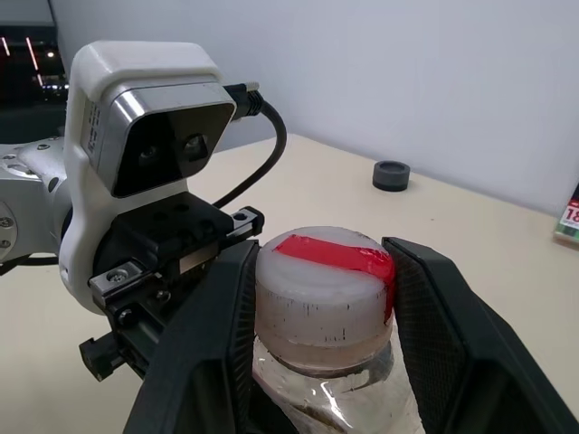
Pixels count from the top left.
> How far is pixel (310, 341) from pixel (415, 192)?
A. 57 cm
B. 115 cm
A. 57 cm
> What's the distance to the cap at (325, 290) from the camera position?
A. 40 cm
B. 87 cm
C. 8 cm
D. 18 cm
C. 8 cm
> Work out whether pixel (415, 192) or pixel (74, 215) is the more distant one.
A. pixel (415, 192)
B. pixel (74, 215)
A. pixel (415, 192)
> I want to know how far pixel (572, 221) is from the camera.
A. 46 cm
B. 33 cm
A. 46 cm
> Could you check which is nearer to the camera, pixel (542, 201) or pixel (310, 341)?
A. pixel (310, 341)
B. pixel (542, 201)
A. pixel (310, 341)
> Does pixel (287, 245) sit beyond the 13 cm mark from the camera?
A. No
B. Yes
A. No
